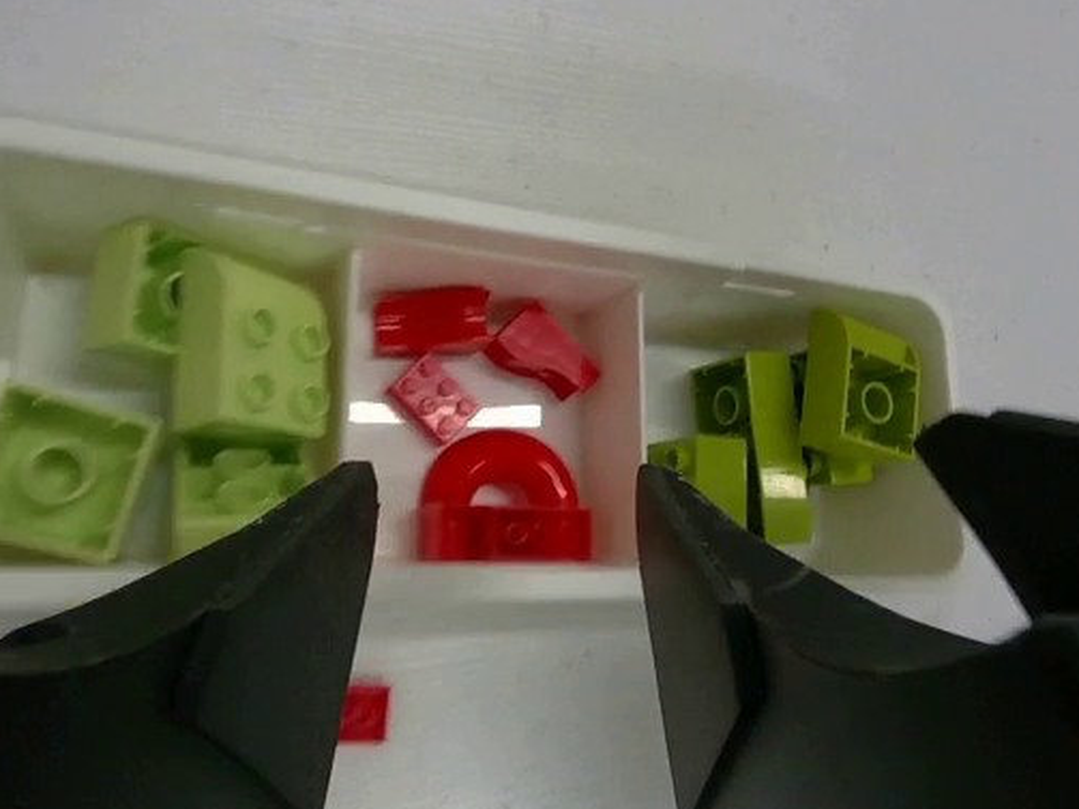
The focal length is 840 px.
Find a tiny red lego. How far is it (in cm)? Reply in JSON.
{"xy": [533, 346], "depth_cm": 26.0}
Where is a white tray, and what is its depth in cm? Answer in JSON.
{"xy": [18, 194], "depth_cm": 18.6}
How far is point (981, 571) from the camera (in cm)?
35.2
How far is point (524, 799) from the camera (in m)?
0.254
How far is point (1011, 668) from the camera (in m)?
0.039
